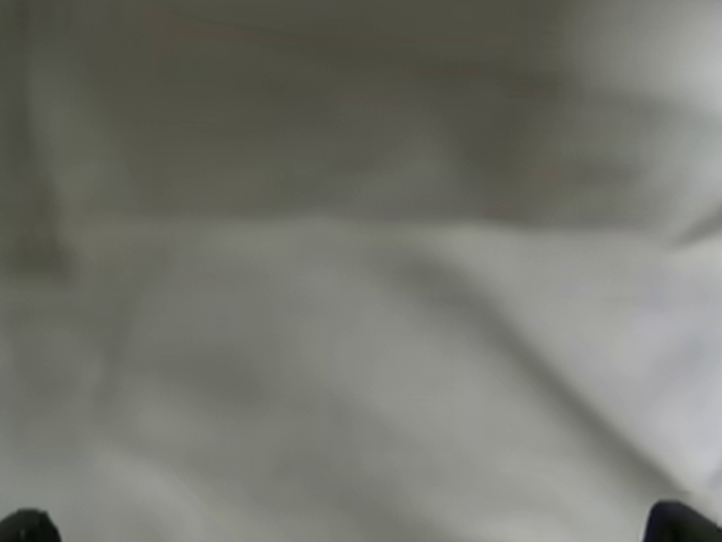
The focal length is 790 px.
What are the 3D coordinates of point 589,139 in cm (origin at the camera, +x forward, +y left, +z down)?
(14.3, -4.1, -2.4)

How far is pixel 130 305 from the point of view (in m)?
0.14

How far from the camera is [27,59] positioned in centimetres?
12.4

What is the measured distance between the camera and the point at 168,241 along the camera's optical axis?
134mm

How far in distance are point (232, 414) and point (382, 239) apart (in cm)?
4.2

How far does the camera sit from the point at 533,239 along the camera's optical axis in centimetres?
14.5

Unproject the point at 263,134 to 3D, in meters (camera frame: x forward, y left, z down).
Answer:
(0.133, 0.016, -0.023)

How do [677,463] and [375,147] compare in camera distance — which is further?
[677,463]

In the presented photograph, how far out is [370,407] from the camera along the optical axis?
147mm

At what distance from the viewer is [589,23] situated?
0.453 ft

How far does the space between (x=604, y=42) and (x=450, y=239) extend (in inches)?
1.71

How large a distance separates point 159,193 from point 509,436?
0.08 meters

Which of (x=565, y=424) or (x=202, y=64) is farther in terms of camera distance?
(x=565, y=424)

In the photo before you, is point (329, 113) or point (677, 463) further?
point (677, 463)

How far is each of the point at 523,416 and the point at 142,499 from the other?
0.239 feet

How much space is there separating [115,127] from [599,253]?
0.09 metres

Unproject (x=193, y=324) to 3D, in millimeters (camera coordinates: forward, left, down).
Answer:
(137, 29, 9)

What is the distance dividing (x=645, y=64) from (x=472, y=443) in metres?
0.08

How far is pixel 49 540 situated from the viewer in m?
0.09

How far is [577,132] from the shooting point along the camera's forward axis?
5.58 inches

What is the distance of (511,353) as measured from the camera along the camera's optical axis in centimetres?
14.9
